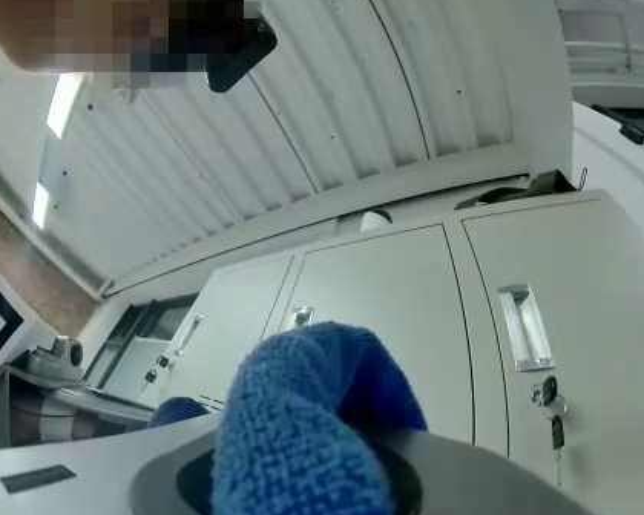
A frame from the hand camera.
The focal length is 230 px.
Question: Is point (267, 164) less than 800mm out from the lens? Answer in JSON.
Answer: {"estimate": false}

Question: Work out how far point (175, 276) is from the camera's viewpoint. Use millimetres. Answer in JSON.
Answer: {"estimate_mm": 2177}

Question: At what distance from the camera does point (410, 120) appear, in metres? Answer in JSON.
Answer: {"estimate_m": 1.200}

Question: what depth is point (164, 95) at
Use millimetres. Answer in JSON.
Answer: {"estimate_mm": 1220}

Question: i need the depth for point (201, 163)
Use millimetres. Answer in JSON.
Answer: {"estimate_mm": 1572}

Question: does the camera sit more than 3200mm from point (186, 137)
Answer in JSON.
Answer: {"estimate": false}

